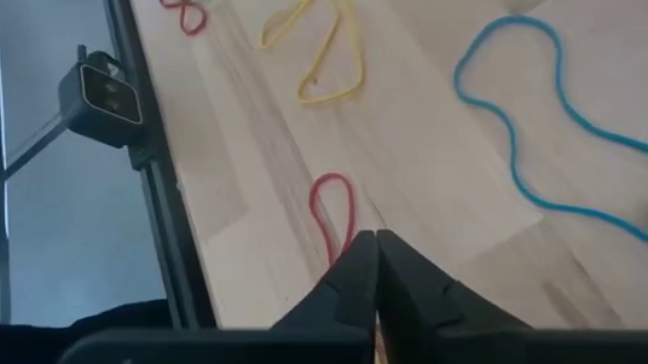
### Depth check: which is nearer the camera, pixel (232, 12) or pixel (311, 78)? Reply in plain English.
pixel (311, 78)

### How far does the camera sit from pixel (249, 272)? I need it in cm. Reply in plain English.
23.5 centimetres or so.

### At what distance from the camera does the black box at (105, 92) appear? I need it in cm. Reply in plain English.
Close to 28.9 centimetres.

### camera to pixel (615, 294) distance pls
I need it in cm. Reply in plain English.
Somewhere near 15.1 centimetres.

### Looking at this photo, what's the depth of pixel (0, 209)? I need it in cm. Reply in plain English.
Looks like 208.9 centimetres.

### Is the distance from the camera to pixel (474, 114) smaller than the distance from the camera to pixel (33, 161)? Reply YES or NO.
YES

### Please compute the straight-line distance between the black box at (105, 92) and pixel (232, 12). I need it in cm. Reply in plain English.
My estimate is 11.1 centimetres.

